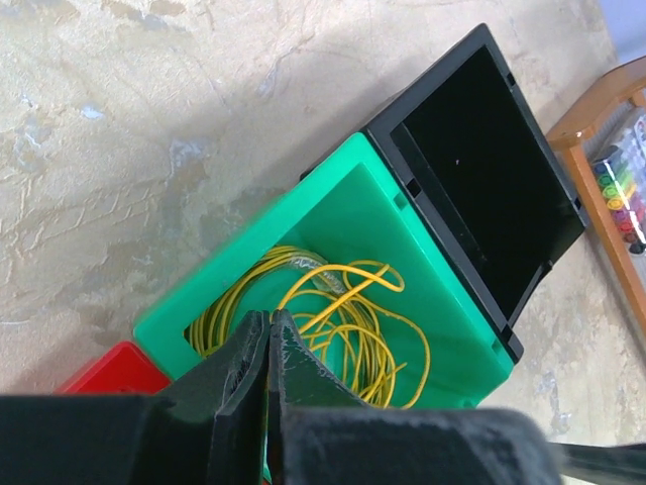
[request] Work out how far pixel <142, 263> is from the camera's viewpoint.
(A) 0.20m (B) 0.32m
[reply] A
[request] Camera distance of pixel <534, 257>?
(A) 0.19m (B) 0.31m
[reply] B
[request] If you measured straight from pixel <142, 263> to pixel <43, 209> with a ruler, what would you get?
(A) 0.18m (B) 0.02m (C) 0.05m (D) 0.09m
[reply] C
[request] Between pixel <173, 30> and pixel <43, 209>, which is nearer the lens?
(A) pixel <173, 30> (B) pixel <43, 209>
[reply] B
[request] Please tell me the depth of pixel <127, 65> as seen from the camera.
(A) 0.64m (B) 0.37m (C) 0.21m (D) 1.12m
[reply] C
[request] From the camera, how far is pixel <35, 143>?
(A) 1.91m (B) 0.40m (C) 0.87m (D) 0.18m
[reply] D
